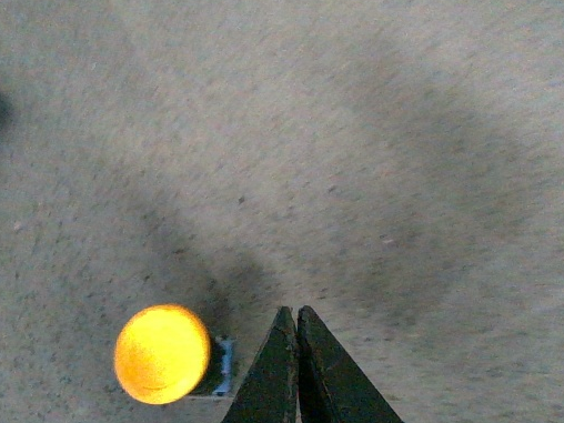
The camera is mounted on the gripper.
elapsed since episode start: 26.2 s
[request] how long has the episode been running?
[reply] 26.2 s
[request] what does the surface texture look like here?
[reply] It's grey and mottled, with uneven darker patches and small light specks.
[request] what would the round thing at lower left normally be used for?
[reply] Probably pressing, like a push button
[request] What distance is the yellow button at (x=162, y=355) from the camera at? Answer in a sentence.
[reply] The camera's distance to the yellow button at (x=162, y=355) comes out to 16.4 centimetres.
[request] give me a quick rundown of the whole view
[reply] A mostly empty, mottled grey surface fills the frame. A bright yellow-orange round object on a dark base sits at the lower left, next to a black pointed shape coming up from the bottom edge. There's also a small dark blurry patch at the left edge.
